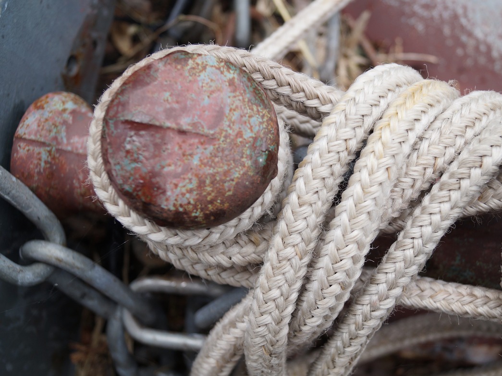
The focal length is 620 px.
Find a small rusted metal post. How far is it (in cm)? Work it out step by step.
Pixel: (56, 153)
Edge pixels: (47, 94), (65, 216)
Size in the image = sqrt((65 - 47)^2 + (216 - 94)^2) = 123 px
Actual size ≈ 7.7 cm
Distance = focal length * actual size / size in the image = 620 * 7.7 / 123 = 38.8 cm
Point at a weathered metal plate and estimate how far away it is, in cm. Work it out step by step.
Pixel: (190, 140)
Edge pixels: (104, 120), (276, 161)
Size in the image = sqrt((276 - 104)^2 + (161 - 120)^2) = 177 px
Actual size ≈ 8.2 cm
Distance = focal length * actual size / size in the image = 620 * 8.2 / 177 = 28.7 cm
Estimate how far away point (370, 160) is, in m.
0.328
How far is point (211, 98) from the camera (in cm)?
28.9
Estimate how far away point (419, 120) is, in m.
0.339
